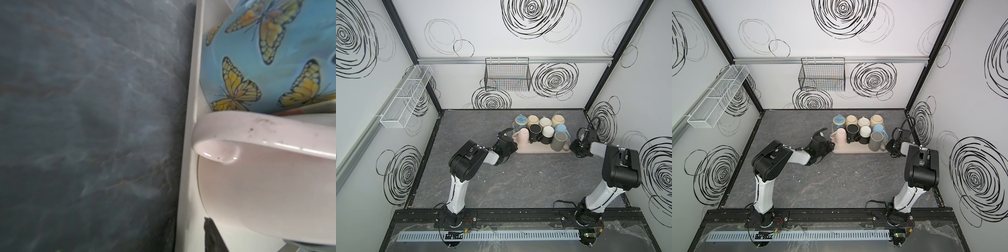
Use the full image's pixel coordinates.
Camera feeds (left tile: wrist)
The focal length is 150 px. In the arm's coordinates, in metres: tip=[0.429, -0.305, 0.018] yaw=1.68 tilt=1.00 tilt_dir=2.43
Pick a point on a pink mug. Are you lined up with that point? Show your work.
Pink mug: pixel (303, 188)
Where the gripper would land, going straight down: (187, 226)
Gap right in the image ≈ 0.013 m
Gap up in the image ≈ 0.026 m
Image right, in the arm's axes = (cos(yaw), sin(yaw)) = (cos(1.68), sin(1.68)) = (-0.109, 0.994)
Image up, in the arm's axes = (-sin(yaw), cos(yaw)) = (-0.994, -0.109)
Move = gap right × image right + gap up × image up = 0.013 × (-0.109, 0.994) + 0.026 × (-0.994, -0.109) = (-0.027, 0.010) m
Target = tip + move = (0.429, -0.305) + (-0.027, 0.010) = (0.402, -0.295) m
Length of the move = √((-0.027)² + 0.010²) = 0.029 m
Lined up (within 0.02 m)? 0.029 ≥ 0.02, so no
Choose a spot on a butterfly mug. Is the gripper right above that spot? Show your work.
Butterfly mug: pixel (292, 51)
Where the gripper would land, going straight down: (187, 226)
Gap right in the image ≈ 0.016 m
Gap up in the image ≈ 0.091 m
Image right, in the arm's axes = (cos(yaw), sin(yaw)) = (cos(1.68), sin(1.68)) = (-0.109, 0.994)
Image up, in the arm's axes = (-sin(yaw), cos(yaw)) = (-0.994, -0.109)
Move = gap right × image right + gap up × image up = 0.016 × (-0.109, 0.994) + 0.091 × (-0.994, -0.109) = (-0.092, 0.006) m
Target = tip + move = (0.429, -0.305) + (-0.092, 0.006) = (0.337, -0.299) m
Length of the move = √((-0.092)² + 0.006²) = 0.092 m
Lined up (within 0.02 m)? 0.092 ≥ 0.02, so no
